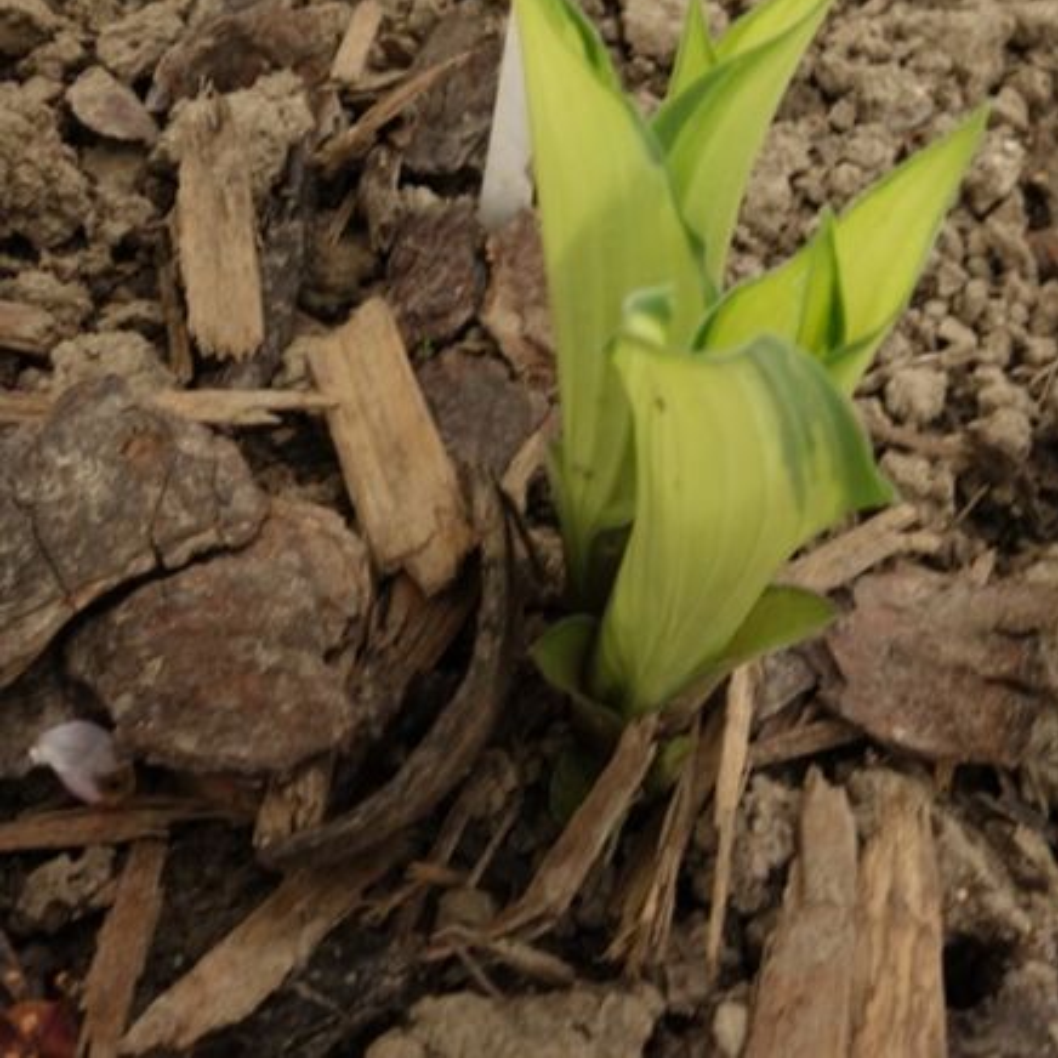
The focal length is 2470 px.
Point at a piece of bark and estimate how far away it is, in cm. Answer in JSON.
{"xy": [445, 736], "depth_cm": 36.6}
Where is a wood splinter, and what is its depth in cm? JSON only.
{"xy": [391, 450], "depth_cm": 40.1}
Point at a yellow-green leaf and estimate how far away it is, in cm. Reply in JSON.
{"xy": [717, 498], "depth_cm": 31.4}
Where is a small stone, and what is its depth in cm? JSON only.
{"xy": [110, 107], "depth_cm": 44.8}
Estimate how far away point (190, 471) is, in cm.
37.2
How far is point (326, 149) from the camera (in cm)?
45.1
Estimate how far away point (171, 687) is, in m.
0.357
